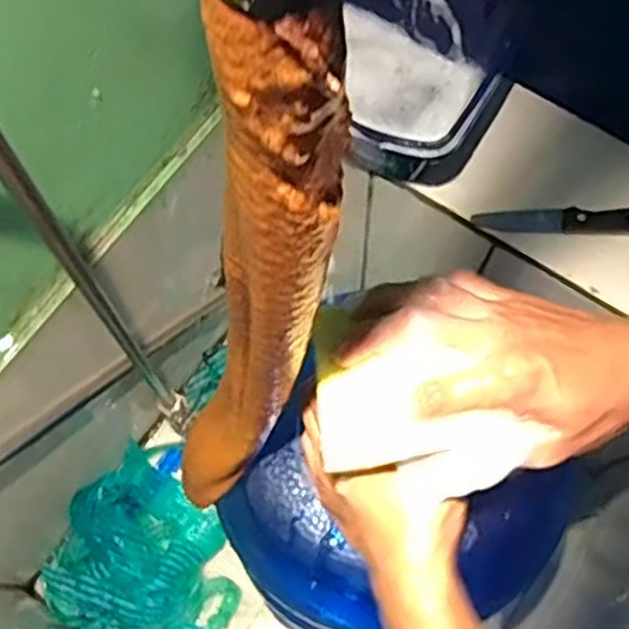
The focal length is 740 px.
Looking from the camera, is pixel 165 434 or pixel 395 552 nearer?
pixel 395 552

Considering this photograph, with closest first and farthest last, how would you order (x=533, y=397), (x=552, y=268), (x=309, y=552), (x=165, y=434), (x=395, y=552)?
1. (x=533, y=397)
2. (x=395, y=552)
3. (x=309, y=552)
4. (x=552, y=268)
5. (x=165, y=434)

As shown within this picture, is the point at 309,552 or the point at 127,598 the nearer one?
the point at 309,552

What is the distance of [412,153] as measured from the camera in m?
0.524

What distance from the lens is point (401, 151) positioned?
524 millimetres

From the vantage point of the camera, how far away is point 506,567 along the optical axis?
60.8 centimetres

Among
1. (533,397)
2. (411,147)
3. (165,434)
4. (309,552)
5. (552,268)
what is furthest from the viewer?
(165,434)

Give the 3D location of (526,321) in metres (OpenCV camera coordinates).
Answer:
(0.108, 0.004, 0.377)

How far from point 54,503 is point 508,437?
0.627 m

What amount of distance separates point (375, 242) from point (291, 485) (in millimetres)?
646

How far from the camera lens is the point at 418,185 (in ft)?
1.983

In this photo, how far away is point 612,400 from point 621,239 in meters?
0.254

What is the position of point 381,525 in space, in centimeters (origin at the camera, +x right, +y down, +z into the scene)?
(3.7, 11.6, 40.5)

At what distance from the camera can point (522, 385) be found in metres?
0.352

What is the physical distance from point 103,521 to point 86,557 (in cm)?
5.1

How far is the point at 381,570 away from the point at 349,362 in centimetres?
12.4

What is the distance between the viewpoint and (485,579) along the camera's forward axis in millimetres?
593

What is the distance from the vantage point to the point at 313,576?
0.473m

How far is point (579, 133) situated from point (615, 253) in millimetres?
107

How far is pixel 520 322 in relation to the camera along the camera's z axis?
0.376 metres

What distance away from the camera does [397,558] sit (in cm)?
40.2

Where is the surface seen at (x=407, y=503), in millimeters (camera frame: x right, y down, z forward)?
(51, 103, 401)

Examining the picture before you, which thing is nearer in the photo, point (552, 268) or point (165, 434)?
point (552, 268)
